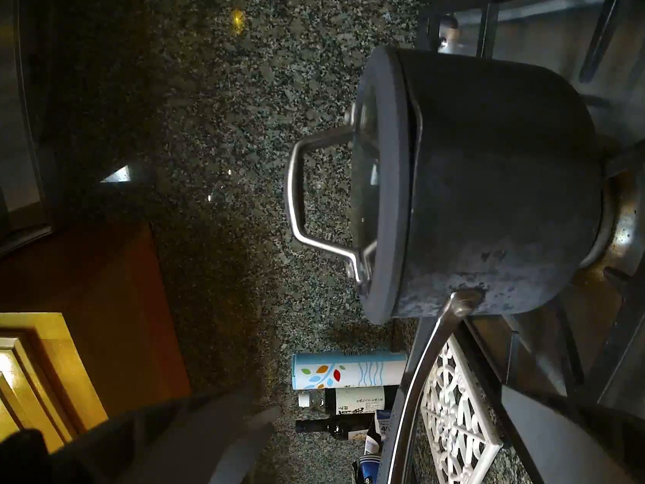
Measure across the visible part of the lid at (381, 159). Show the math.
Real span ≈ 12.8 cm
Endpoints: (374, 323), (386, 47)
Apparent span = √((386 - 374)² + (323 - 47)²) = 276 px
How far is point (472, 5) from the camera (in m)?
0.298
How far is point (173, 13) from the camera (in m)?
0.460
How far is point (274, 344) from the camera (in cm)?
78.3
